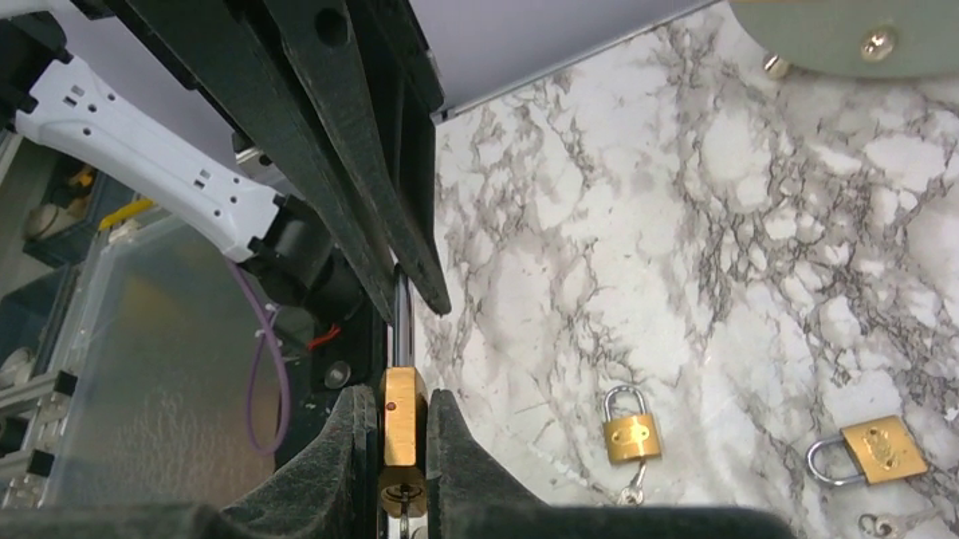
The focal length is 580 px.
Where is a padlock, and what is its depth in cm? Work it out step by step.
Location: (879, 441)
Edges: (856, 424), (871, 484)
Span in pixels = √((871 - 856)² + (484 - 424)²) = 62 px
Physical span ≈ 3.7 cm
Distance = focal length · physical span / span in pixels = 580 · 3.7 / 62 = 34.6 cm
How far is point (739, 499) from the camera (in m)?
0.384
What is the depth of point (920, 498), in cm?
34.0
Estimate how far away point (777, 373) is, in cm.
40.7
